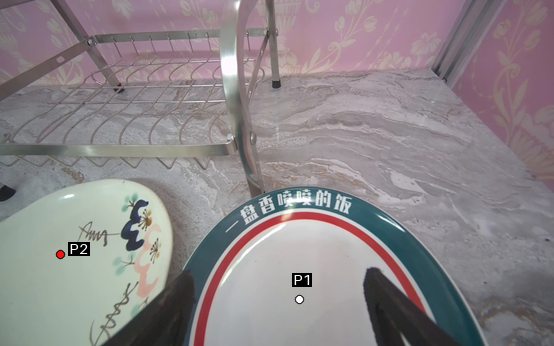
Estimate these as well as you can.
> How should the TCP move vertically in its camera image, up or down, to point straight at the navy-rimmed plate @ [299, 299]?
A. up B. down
B.
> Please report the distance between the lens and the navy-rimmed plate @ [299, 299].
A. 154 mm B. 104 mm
A.
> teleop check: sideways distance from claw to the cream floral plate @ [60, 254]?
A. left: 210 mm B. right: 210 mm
A.
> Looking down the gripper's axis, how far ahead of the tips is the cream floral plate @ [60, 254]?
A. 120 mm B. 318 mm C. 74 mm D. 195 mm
C.
